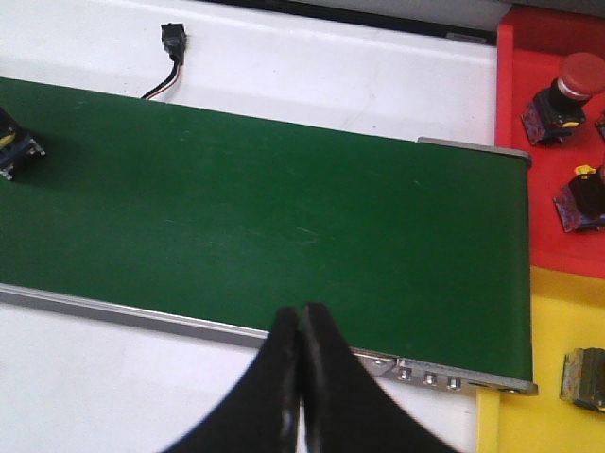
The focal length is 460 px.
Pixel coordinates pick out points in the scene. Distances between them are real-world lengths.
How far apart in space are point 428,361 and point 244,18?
0.369 meters

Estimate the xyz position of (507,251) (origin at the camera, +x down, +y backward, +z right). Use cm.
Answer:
(2.2, -29.4, 13.0)

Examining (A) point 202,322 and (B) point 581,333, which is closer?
(A) point 202,322

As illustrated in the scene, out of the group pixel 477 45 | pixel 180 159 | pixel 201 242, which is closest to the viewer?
pixel 201 242

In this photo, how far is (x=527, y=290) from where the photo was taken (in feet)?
0.936

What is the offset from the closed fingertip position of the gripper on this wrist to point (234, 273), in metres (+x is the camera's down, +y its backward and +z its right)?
(0.003, -0.169, -0.043)

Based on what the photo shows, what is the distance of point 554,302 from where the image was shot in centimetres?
34.7

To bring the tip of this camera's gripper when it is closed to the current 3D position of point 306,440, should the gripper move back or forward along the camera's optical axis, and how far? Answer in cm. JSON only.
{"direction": "back", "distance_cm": 2.0}

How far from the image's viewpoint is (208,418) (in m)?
0.069

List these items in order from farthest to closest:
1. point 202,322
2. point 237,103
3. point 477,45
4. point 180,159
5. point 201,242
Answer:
point 477,45, point 237,103, point 180,159, point 201,242, point 202,322

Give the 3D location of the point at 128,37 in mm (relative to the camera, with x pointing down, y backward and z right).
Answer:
(-174, -457, -167)

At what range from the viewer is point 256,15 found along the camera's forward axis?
46.9 cm

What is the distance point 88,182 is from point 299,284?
156 millimetres

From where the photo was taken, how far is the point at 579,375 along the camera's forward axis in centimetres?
30.4

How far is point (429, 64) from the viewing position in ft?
1.458

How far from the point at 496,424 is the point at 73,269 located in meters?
0.278

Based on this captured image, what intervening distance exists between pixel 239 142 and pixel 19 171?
147 millimetres

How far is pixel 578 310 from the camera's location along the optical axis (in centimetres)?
34.5

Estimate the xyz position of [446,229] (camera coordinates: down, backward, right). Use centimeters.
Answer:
(0.9, -30.0, 9.4)

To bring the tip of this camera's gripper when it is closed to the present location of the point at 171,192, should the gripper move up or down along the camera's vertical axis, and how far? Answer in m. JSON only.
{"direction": "up", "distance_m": 0.048}

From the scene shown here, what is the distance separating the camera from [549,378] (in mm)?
325

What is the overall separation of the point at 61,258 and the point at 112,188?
0.176ft

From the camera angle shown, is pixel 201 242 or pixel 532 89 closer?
pixel 201 242

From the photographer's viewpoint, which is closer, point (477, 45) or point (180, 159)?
point (180, 159)

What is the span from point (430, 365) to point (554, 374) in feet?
0.403

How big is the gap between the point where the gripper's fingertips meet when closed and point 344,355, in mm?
30

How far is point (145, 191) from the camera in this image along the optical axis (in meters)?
0.308
